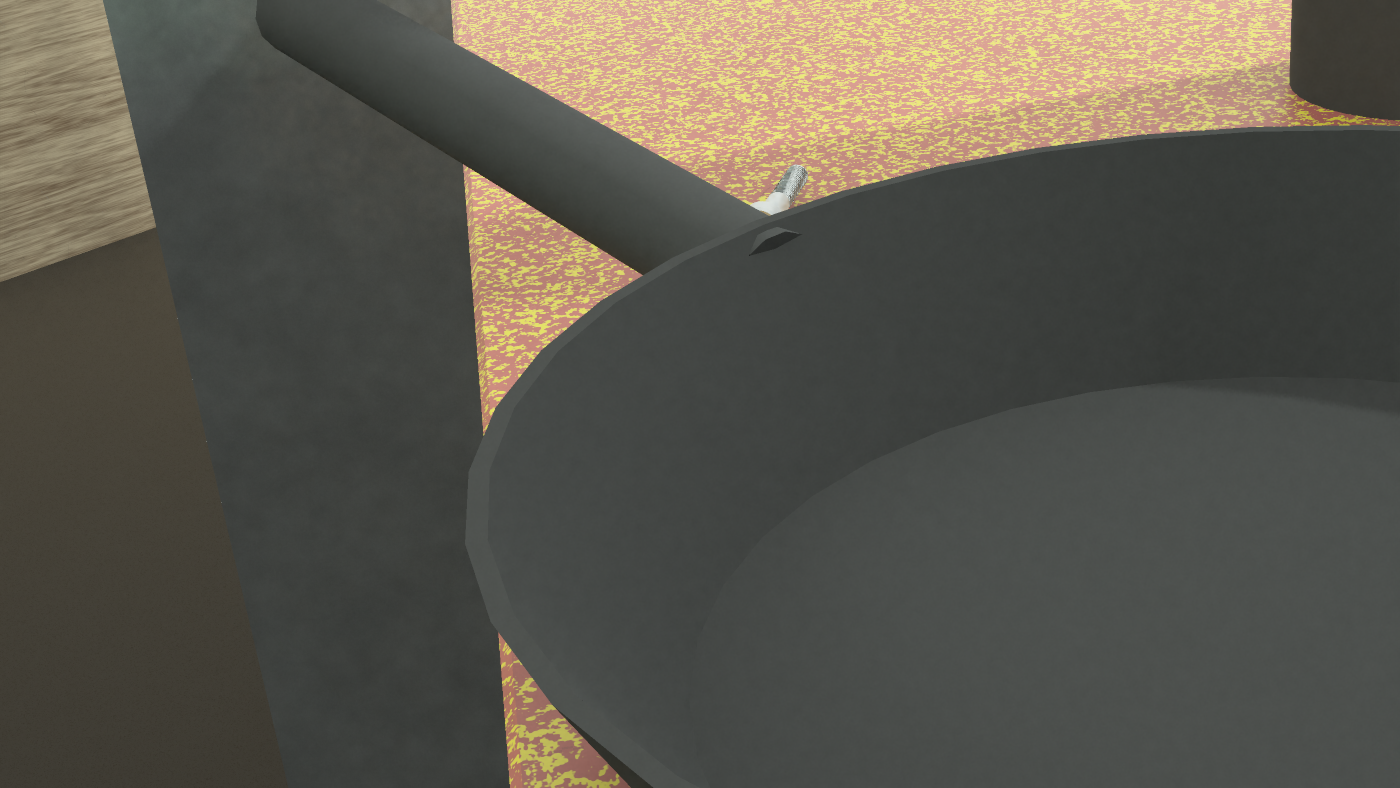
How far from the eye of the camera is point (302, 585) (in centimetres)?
146.5

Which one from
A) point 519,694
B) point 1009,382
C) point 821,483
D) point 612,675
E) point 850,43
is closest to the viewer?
point 612,675

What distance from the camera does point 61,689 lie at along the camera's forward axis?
1.914 m

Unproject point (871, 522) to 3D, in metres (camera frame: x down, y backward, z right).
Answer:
(0.022, -0.327, 0.030)

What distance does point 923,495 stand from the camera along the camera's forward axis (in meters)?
0.334

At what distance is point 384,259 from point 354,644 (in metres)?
0.322

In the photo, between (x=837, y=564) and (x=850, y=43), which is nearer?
(x=837, y=564)

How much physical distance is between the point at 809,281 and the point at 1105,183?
0.065m

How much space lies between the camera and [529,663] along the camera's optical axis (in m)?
0.222

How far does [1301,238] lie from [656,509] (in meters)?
0.143

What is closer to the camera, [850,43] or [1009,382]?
[1009,382]

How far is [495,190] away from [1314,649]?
11.86 inches

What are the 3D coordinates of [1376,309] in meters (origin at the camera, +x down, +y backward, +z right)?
(-0.016, -0.358, 0.127)

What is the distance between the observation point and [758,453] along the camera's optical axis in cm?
33.3

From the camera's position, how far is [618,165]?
14.59 inches

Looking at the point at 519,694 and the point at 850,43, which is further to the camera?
the point at 850,43

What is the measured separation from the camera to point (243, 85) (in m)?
1.302

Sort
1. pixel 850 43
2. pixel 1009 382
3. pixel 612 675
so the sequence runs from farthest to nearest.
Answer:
pixel 850 43, pixel 1009 382, pixel 612 675

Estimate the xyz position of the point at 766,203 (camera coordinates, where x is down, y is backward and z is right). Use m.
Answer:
(-0.046, -0.459, 0.016)

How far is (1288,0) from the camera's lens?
0.620 metres

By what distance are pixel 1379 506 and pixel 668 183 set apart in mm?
141

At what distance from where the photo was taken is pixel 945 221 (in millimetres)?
363
